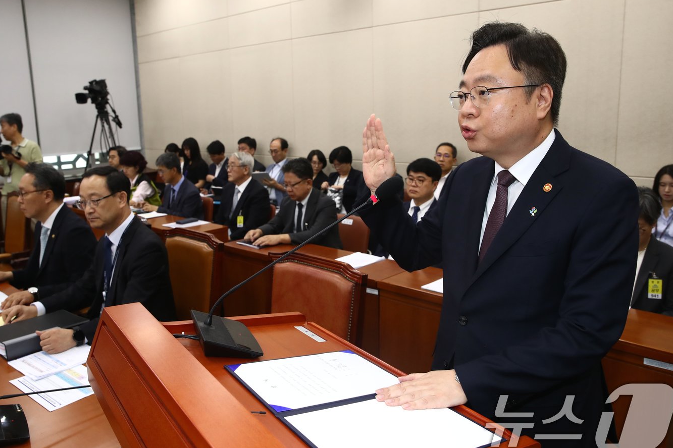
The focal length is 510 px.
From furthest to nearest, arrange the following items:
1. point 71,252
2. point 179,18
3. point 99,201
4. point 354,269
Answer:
point 179,18, point 71,252, point 99,201, point 354,269

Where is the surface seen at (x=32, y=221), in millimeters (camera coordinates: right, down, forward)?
(-2442, -18, 4033)

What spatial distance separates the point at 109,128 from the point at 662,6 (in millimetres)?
7673

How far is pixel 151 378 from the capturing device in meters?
0.86

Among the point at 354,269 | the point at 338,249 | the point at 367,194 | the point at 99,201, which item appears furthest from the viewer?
the point at 338,249

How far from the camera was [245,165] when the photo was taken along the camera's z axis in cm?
483

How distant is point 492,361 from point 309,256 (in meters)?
1.09

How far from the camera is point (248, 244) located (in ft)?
11.5

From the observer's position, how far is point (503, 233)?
111 cm

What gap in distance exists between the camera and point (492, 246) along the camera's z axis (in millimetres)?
1122

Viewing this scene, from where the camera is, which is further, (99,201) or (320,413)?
(99,201)

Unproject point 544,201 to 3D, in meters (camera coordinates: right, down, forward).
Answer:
(0.45, -0.05, 1.10)

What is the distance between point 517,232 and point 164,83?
28.9ft

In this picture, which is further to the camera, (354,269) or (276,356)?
(354,269)

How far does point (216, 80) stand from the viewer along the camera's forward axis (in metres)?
7.96

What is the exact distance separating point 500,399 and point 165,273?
1685mm

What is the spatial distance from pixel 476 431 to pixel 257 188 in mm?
4146

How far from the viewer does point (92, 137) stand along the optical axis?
8.13 meters

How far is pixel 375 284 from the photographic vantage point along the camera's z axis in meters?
2.56

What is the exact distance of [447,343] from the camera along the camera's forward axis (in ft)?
4.09

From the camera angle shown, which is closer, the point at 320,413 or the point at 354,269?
the point at 320,413

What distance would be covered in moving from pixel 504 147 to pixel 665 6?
13.2 ft

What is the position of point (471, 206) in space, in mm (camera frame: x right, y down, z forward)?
(335, -44, 1259)
